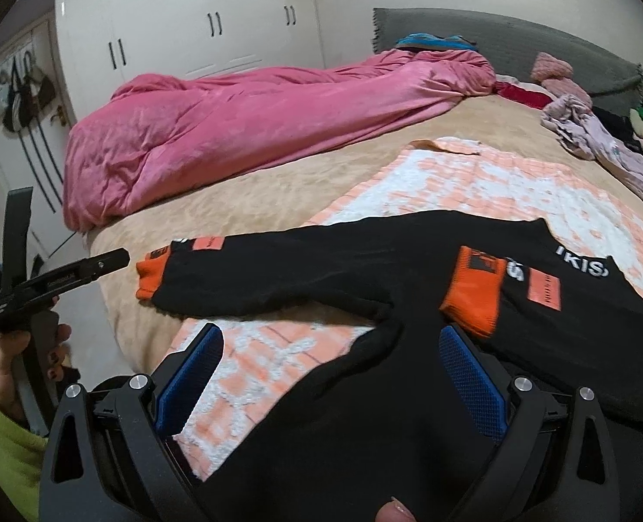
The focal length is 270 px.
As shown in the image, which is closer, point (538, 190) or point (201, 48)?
point (538, 190)

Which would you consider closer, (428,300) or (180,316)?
(428,300)

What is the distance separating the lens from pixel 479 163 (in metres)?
0.428

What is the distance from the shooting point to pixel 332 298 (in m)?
0.220

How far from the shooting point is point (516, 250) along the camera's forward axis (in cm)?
23.6

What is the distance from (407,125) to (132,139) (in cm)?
69.5

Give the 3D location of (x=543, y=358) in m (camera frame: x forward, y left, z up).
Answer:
(0.156, -0.185, -0.084)

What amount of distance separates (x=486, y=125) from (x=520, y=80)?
1.129 meters

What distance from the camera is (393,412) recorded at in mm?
152

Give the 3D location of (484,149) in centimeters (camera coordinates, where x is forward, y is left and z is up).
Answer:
(47.9, -36.2, 24.6)

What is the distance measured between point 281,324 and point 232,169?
1.292 feet

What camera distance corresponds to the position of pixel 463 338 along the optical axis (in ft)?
0.309

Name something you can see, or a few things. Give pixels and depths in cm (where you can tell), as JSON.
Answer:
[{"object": "small black sweater", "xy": [416, 368], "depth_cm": 17.7}, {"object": "grey headboard", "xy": [525, 38]}, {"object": "peach-and-white towel", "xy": [481, 186], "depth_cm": 37.1}]

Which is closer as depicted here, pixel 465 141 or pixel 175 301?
pixel 175 301

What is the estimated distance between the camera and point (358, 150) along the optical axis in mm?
544

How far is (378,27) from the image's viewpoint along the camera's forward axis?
1490mm

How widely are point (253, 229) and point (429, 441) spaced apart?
32.3cm

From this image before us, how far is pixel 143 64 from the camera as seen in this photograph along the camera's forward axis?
3.696 ft
